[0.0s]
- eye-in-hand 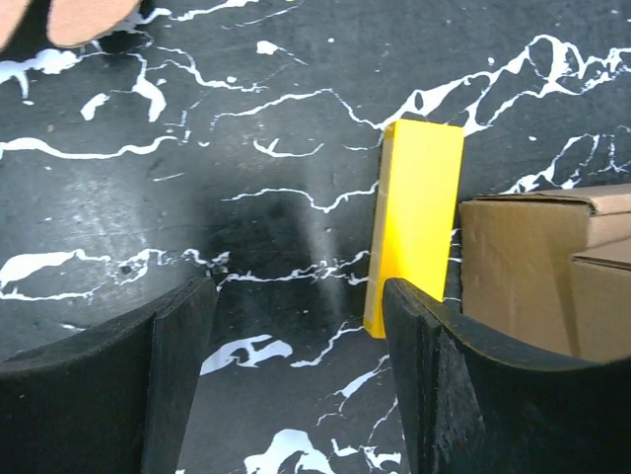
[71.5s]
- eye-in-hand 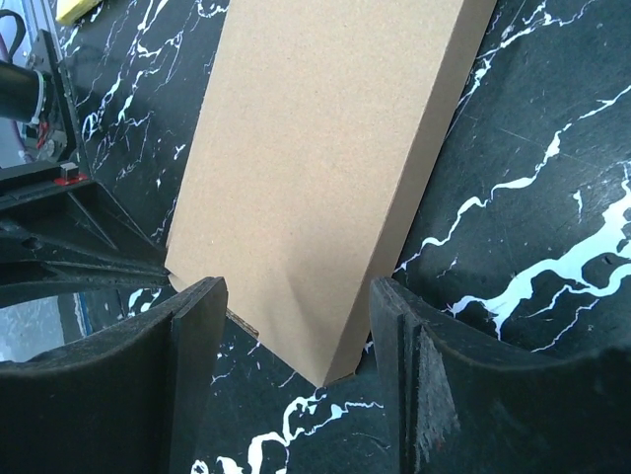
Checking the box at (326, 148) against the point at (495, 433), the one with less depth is the point at (495, 433).
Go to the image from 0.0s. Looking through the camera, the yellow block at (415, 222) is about 15.3 cm away.
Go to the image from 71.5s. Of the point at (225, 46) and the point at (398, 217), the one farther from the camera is the point at (225, 46).
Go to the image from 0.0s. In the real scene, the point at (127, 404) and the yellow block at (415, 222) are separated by 11.4 cm, point to point.
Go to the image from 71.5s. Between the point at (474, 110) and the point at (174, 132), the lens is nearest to the point at (474, 110).
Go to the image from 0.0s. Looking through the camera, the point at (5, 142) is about 13.9 cm away.
